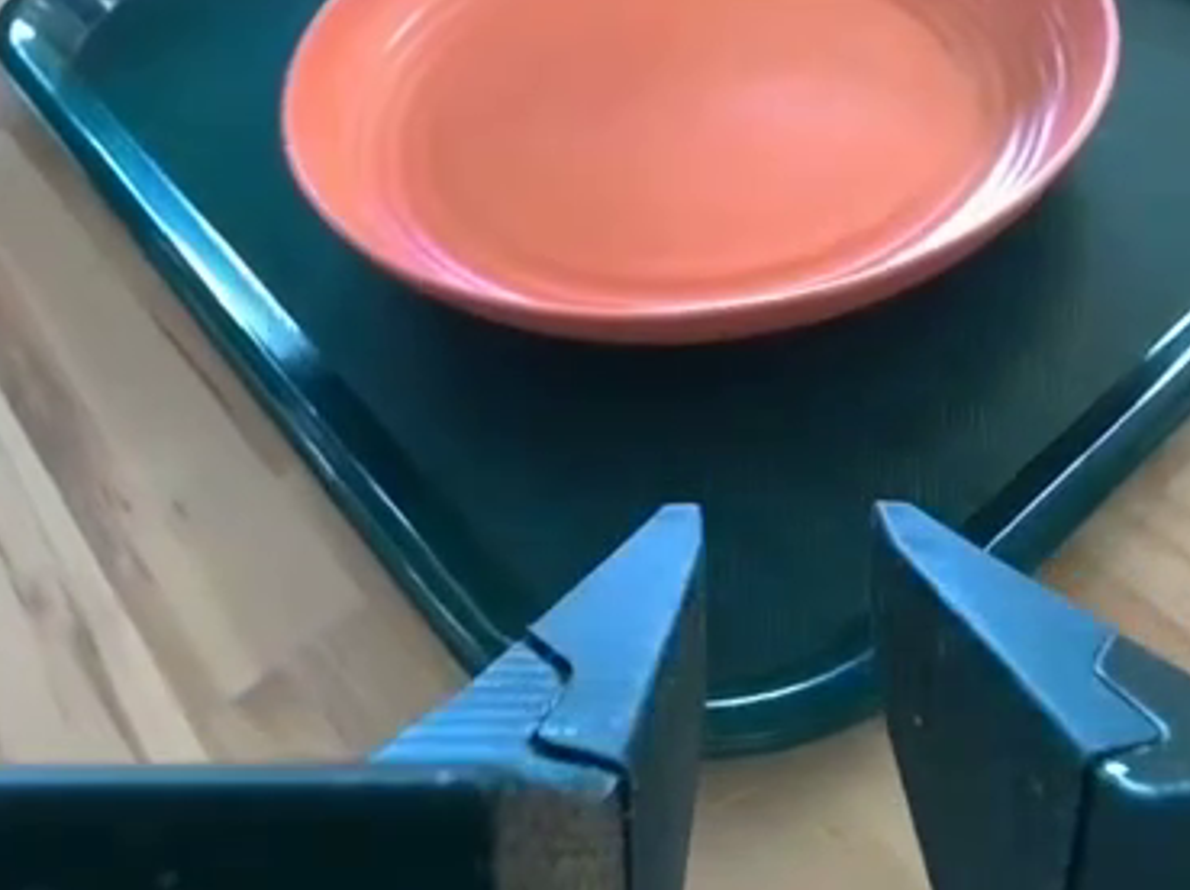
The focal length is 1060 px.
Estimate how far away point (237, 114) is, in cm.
37.8
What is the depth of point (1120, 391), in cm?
25.2
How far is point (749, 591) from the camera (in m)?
0.232
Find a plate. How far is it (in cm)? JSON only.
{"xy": [704, 79], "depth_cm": 35.2}
